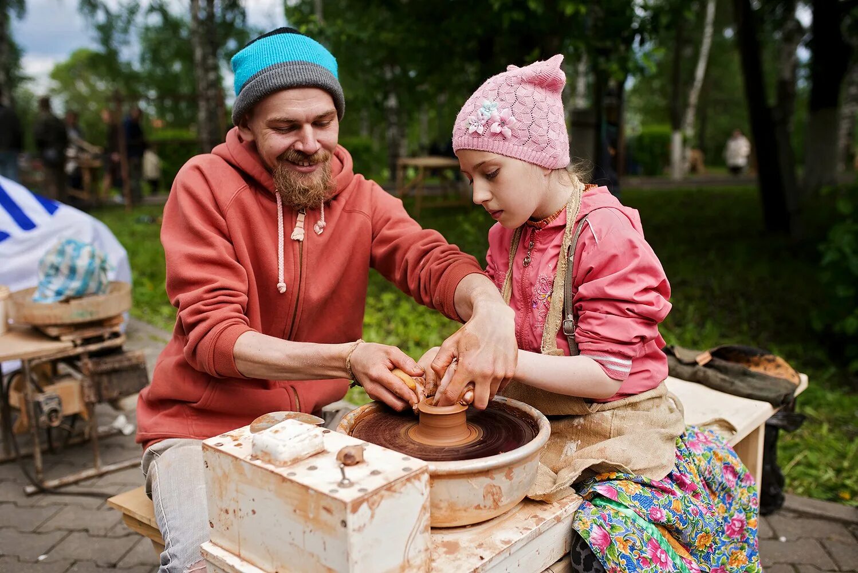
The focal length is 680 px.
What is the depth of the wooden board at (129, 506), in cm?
228.1
